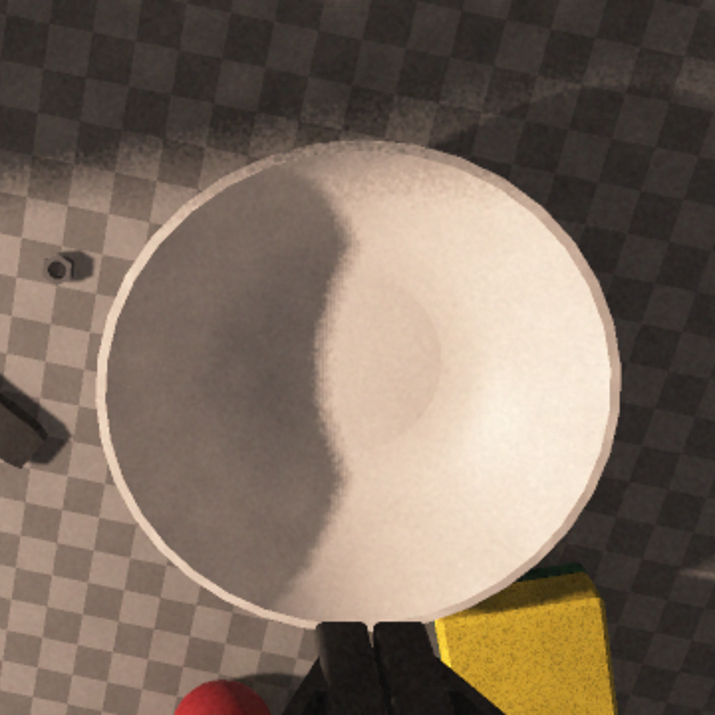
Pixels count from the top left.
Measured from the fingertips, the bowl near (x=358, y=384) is 200mm away.
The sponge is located 222mm from the end effector's fingertips.
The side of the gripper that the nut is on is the left.
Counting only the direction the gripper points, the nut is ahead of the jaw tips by 203mm.
